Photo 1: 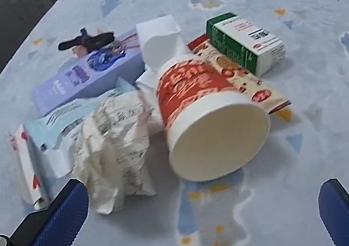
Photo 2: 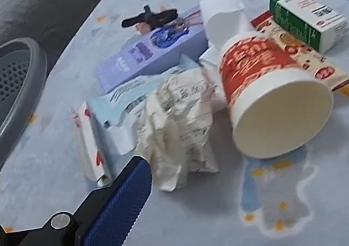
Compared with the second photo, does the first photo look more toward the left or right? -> Right.
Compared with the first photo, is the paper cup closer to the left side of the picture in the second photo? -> No.
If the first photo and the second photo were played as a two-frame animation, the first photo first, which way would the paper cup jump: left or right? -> Right.
